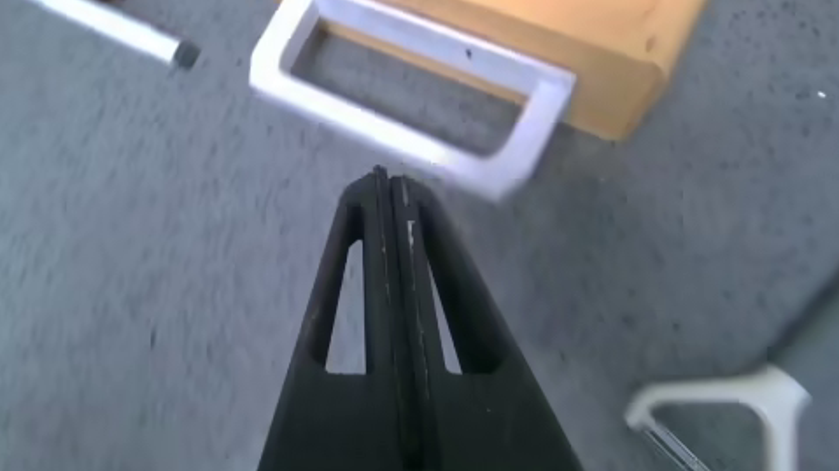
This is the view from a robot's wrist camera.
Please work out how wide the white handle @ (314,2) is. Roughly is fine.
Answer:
Something like 6 cm.
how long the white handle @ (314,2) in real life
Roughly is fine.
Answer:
It comes to about 15 cm.
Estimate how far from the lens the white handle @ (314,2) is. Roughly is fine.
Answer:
Somewhere near 29 cm.
